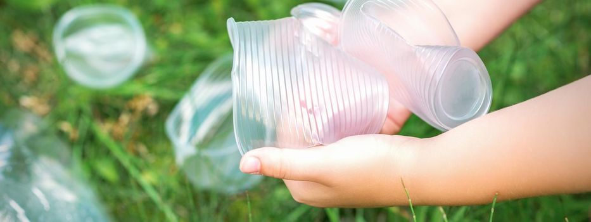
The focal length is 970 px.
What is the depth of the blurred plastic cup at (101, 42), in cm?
86.5
